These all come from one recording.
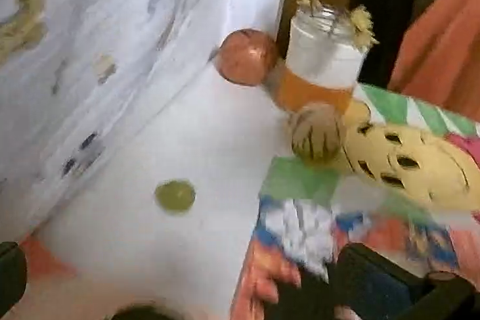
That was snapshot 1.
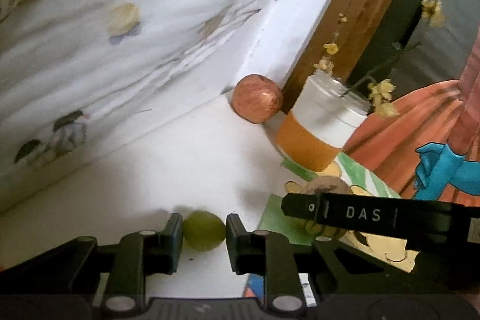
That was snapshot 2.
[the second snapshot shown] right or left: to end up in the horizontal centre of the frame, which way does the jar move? Left
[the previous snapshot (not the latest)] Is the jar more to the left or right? Right
